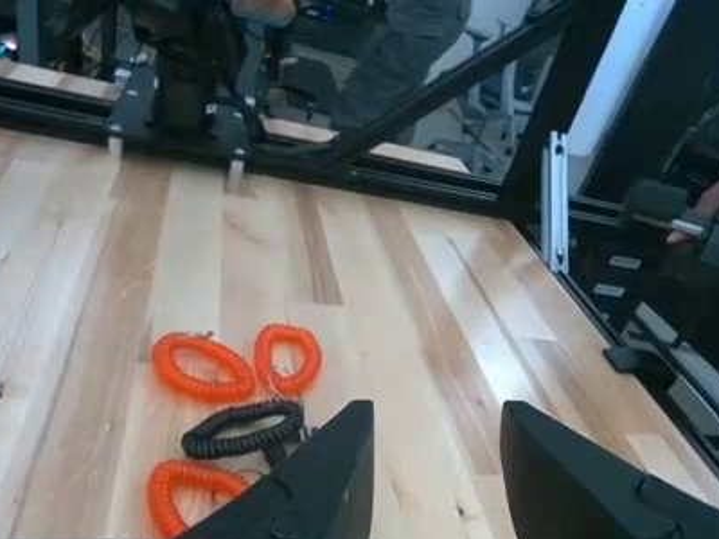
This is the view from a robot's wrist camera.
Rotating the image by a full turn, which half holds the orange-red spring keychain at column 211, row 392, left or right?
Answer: left
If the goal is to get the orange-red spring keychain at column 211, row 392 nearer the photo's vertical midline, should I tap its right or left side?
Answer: left
